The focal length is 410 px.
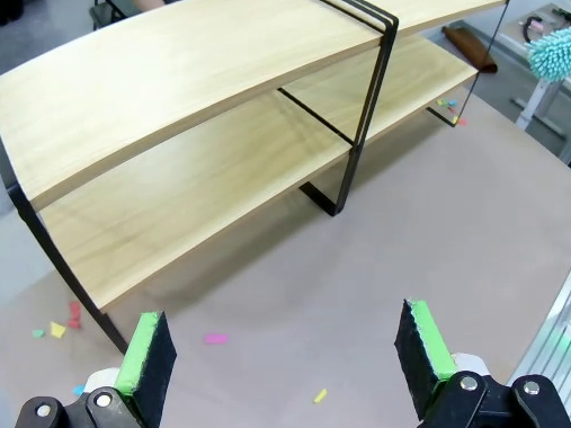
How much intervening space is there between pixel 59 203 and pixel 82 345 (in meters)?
0.21

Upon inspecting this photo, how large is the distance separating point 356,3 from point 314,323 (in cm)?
43.0

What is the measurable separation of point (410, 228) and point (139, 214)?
1.490 feet

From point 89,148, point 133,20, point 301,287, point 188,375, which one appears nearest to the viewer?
point 89,148

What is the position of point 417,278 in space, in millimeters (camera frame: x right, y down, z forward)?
(214, 105, 634)

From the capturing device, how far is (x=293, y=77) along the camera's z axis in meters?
0.37

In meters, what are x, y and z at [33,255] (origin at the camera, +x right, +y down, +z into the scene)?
(-0.896, 0.146, 1.256)

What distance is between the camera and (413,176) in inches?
30.23

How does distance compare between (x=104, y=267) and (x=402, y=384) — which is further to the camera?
(x=402, y=384)

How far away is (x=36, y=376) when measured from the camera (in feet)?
1.55

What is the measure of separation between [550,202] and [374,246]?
459 mm

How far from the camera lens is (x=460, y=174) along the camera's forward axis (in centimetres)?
78.6

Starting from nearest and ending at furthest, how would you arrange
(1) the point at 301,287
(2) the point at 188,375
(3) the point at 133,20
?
(3) the point at 133,20
(2) the point at 188,375
(1) the point at 301,287

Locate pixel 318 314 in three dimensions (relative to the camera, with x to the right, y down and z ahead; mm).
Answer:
(48, 147, 582)

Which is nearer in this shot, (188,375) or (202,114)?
(202,114)

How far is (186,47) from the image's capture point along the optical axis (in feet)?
1.21

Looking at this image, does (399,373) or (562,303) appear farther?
(562,303)

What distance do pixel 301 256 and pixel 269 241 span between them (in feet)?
0.18

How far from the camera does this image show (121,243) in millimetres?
441

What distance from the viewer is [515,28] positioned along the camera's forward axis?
154.2 cm

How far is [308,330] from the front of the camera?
56.7 centimetres

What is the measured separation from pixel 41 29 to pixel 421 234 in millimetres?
2834

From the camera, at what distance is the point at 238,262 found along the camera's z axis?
24.46 inches
